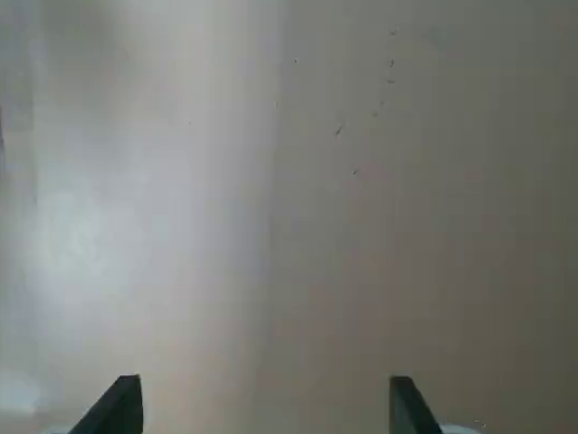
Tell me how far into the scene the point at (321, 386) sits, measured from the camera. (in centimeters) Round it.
roughly 61cm

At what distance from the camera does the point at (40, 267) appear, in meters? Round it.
roughly 0.60m

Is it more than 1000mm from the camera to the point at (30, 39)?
no

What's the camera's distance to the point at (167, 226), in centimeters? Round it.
roughly 58cm

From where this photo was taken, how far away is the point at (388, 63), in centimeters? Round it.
roughly 52cm

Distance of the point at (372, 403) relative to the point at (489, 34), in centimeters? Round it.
roughly 52cm

